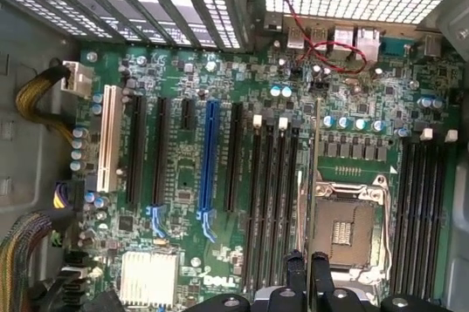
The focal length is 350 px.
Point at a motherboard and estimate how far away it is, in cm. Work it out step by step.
Pixel: (220, 163)
Edges: (84, 200), (450, 191)
Size in the image = sqrt((450 - 84)^2 + (200 - 191)^2) = 366 px
True size ≈ 30.4 cm
Distance = focal length * true size / size in the image = 350 * 30.4 / 366 = 29.1 cm
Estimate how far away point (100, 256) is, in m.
0.289
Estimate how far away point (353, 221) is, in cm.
28.7
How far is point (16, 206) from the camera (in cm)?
23.9
